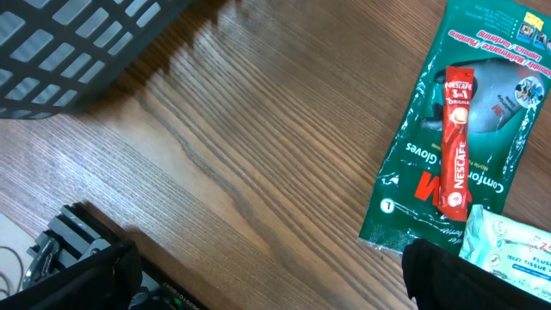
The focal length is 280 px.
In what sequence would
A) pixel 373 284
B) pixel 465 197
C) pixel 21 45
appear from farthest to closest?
pixel 373 284, pixel 465 197, pixel 21 45

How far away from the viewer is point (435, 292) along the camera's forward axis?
0.08m

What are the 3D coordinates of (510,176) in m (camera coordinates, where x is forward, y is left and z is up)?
(0.287, -0.242, -0.022)

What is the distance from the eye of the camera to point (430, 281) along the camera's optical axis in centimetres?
8.4

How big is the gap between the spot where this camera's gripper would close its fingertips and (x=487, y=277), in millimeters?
59

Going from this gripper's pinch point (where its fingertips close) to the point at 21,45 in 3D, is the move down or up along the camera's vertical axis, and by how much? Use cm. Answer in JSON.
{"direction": "up", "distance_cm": 10.4}

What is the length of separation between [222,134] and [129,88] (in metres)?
0.11

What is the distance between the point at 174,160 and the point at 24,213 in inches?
6.67

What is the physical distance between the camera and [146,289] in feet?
0.88

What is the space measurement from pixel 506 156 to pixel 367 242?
0.561ft

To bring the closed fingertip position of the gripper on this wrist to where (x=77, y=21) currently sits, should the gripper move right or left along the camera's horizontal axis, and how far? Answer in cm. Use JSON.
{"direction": "left", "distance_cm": 13.9}

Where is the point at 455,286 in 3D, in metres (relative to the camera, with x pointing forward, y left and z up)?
(0.073, -0.047, -0.035)

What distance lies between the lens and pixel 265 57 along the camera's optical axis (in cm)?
30.3

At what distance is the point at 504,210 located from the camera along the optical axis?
298mm

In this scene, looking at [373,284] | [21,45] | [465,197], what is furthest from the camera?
[373,284]

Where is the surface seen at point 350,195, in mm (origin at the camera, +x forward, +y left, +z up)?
(298, -79, -43)

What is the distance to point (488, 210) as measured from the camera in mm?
282

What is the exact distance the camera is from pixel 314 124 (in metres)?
0.30

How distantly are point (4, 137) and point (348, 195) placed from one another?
374 millimetres

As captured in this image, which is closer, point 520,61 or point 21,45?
point 21,45

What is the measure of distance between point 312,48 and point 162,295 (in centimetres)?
29.6

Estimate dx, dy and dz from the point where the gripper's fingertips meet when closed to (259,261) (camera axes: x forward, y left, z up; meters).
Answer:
(0.200, 0.017, -0.078)

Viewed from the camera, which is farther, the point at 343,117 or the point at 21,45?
the point at 343,117

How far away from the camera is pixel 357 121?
0.987 feet

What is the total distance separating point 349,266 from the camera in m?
0.29

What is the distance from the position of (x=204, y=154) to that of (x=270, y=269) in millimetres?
140

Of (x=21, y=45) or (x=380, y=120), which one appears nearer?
(x=21, y=45)
